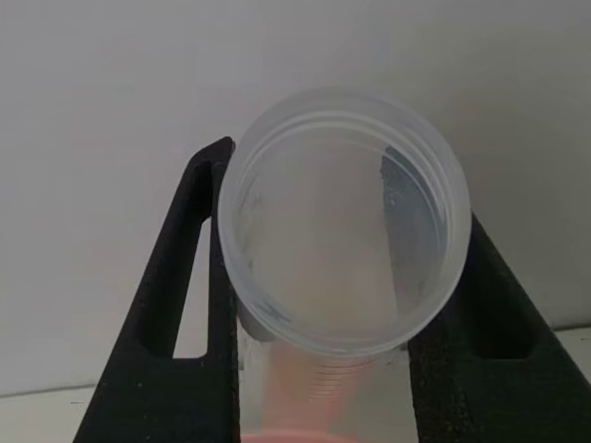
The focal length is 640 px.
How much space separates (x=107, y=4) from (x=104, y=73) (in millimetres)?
22

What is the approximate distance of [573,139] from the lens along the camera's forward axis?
237mm

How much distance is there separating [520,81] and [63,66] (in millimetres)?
143

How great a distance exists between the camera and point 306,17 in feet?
0.584

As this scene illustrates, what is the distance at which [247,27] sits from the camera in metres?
0.177

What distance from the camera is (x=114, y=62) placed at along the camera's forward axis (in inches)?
6.95

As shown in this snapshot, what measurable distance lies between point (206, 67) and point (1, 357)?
6.79 inches

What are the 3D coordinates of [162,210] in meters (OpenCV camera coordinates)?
(-0.047, -0.004, 0.225)

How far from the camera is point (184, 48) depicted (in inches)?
7.01

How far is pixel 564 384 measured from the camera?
76mm

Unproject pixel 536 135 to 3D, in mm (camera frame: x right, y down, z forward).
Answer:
(85, -31, 232)

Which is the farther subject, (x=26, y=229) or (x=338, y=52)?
(x=26, y=229)

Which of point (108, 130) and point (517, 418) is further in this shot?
point (108, 130)

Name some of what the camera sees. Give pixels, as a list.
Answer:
- clear tube (343, 222)

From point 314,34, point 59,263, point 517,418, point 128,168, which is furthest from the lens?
point 59,263

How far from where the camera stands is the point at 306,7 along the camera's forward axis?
17.6 centimetres

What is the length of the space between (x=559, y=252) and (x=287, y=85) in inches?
6.40

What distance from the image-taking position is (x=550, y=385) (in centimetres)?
7.6
